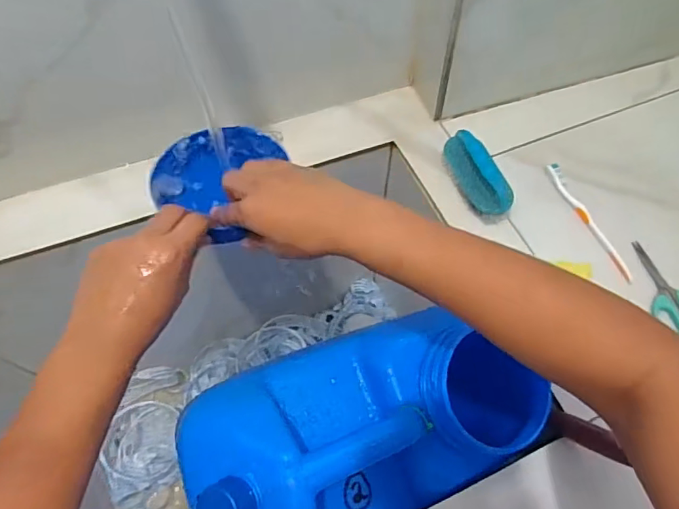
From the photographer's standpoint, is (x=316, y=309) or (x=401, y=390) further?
(x=316, y=309)

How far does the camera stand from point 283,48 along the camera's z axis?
597 mm

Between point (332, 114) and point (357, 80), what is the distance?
5.6cm

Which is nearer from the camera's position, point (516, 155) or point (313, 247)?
point (313, 247)

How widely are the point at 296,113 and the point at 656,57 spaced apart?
1.698 ft

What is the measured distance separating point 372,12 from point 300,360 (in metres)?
0.41

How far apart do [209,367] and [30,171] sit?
0.43 metres

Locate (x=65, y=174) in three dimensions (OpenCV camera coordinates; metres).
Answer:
(-0.317, -0.093, 0.619)

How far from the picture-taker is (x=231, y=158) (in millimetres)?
495

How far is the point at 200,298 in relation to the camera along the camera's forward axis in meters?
0.90

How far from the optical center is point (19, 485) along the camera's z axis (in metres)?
0.29

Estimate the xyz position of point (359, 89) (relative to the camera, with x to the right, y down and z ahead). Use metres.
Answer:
(0.027, -0.222, 0.679)

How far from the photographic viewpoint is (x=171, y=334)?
0.89 meters

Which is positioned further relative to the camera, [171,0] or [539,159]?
[539,159]

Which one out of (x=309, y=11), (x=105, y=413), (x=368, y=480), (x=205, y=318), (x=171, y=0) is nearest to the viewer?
(x=105, y=413)

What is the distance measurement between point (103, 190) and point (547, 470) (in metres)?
0.58

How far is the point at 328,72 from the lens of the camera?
0.65m

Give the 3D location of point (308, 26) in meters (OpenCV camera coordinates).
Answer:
(-0.034, -0.263, 0.589)

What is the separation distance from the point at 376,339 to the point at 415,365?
1.77 inches

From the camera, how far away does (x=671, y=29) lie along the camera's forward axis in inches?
25.47

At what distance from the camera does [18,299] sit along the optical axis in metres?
0.71

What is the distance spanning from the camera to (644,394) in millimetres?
255

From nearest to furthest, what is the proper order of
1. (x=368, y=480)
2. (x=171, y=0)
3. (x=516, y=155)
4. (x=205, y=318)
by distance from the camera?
(x=368, y=480)
(x=171, y=0)
(x=516, y=155)
(x=205, y=318)
